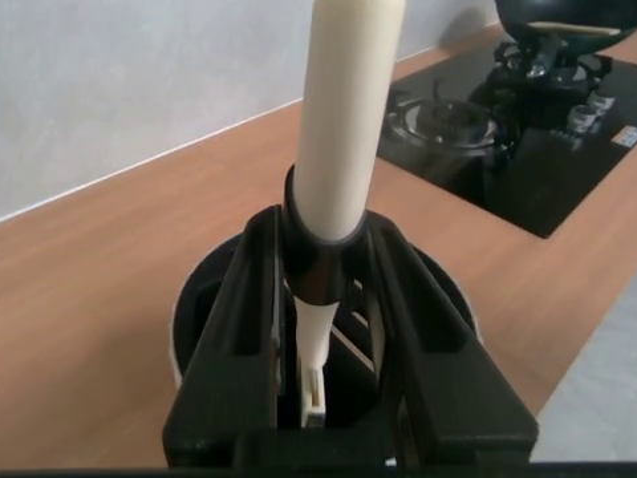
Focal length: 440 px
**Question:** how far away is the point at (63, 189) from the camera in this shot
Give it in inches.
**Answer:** Roughly 23.7 in.

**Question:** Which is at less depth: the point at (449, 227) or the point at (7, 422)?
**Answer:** The point at (7, 422).

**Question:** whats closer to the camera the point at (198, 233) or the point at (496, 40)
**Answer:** The point at (198, 233).

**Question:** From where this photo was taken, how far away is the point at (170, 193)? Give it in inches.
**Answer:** Roughly 24.3 in.

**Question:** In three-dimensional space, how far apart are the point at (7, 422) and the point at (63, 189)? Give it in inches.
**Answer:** Roughly 14.2 in.

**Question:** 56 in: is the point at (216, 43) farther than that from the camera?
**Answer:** No.

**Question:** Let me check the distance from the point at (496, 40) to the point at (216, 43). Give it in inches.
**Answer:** Roughly 29.7 in.

